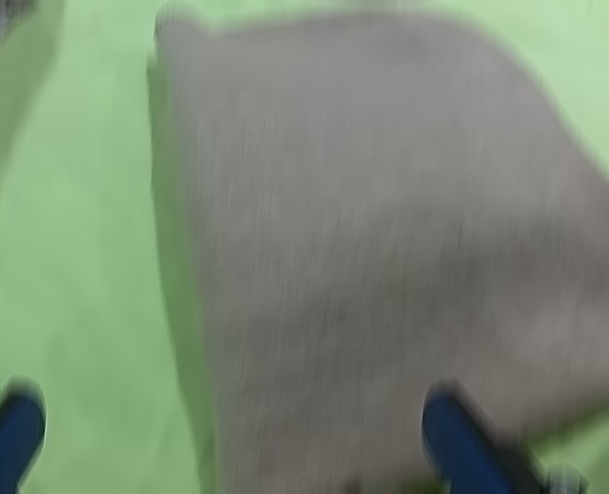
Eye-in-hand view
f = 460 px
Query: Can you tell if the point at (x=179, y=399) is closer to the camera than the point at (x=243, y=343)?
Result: No
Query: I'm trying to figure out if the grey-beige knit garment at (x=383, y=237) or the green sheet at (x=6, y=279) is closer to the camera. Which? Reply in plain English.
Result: Measured from the camera, the closer of the grey-beige knit garment at (x=383, y=237) and the green sheet at (x=6, y=279) is the grey-beige knit garment.
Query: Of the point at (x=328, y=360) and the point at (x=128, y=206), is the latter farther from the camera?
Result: Yes
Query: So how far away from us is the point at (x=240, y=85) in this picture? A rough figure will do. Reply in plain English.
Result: The point at (x=240, y=85) appears at a camera distance of 223 millimeters.
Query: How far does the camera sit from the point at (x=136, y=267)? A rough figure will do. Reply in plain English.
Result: Along the camera's viewing axis, the point at (x=136, y=267) is 225 millimeters out.
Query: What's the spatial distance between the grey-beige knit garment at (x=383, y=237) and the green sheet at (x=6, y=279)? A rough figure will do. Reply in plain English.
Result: The direct distance between the grey-beige knit garment at (x=383, y=237) and the green sheet at (x=6, y=279) works out to 201 millimeters.
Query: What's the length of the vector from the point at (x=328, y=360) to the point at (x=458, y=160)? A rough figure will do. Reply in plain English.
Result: Going straight from the point at (x=328, y=360) to the point at (x=458, y=160) covers 109 millimeters.
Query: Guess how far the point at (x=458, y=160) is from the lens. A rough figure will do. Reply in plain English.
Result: The z-distance from the camera to the point at (x=458, y=160) is 200 millimeters.
